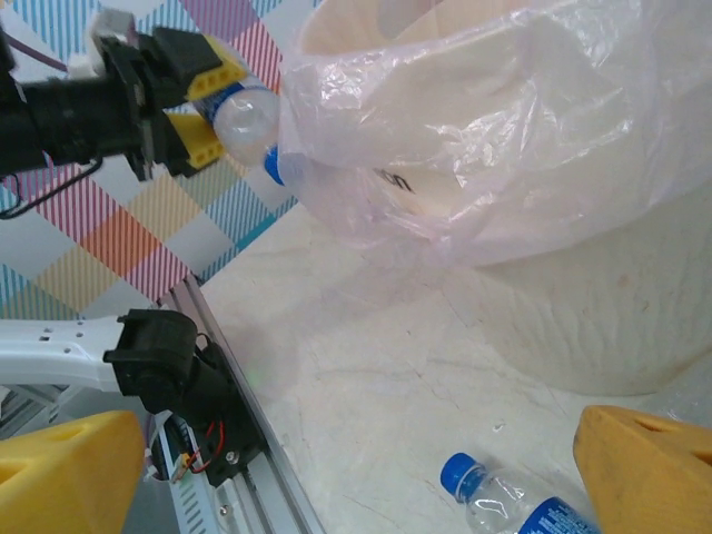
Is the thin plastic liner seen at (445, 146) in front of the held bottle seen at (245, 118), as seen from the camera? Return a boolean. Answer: True
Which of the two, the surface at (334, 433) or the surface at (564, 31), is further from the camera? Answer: The surface at (334, 433)
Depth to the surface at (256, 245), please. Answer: About 72.6 cm
